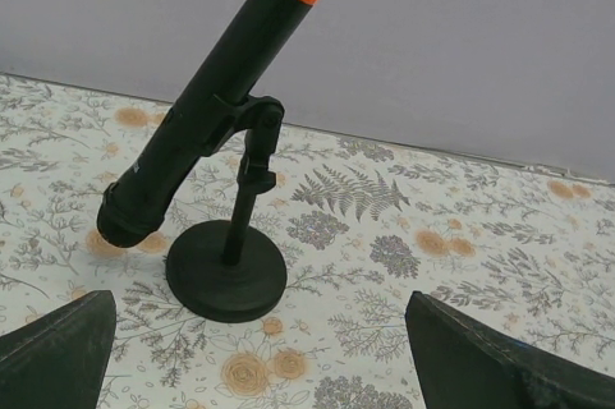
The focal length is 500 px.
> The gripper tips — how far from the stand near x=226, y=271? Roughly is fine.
31 cm.
